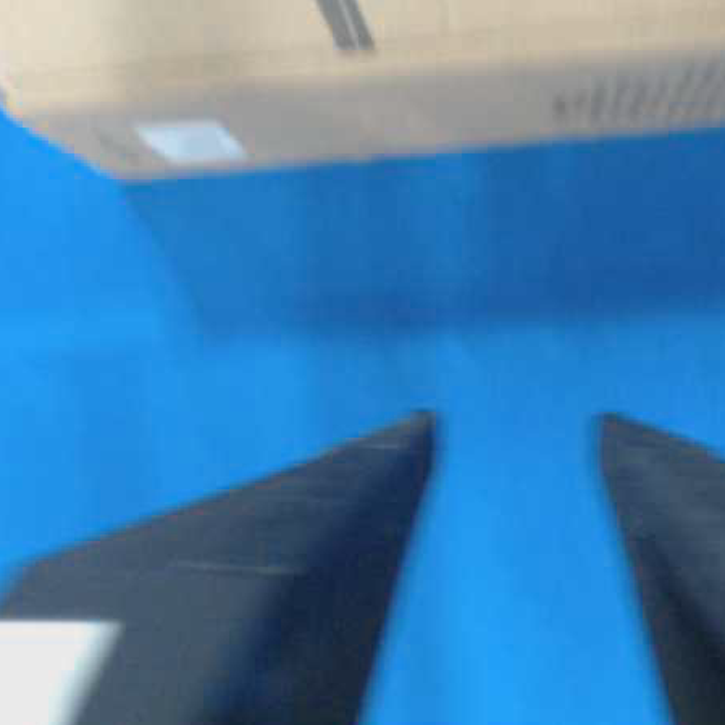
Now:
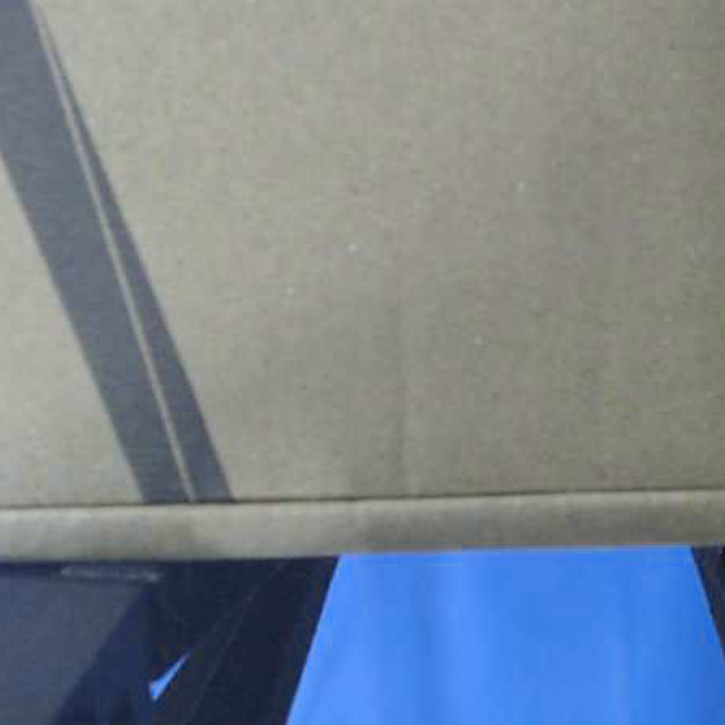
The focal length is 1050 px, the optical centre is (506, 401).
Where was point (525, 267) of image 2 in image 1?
out of view
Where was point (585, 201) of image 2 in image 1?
out of view
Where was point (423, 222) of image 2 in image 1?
out of view
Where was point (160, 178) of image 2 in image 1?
out of view
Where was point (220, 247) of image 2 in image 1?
out of view
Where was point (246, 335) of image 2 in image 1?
out of view
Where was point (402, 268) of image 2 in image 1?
out of view
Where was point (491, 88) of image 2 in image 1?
out of view
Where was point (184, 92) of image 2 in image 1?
out of view
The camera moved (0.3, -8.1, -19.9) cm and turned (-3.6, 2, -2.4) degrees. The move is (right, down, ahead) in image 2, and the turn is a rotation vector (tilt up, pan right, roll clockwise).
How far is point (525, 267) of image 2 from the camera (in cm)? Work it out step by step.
In image 1: out of view, so can't triangulate
Estimated depth ≈ 8.2 cm
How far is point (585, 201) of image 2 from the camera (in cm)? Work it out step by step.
In image 1: out of view, so can't triangulate
Estimated depth ≈ 7.9 cm
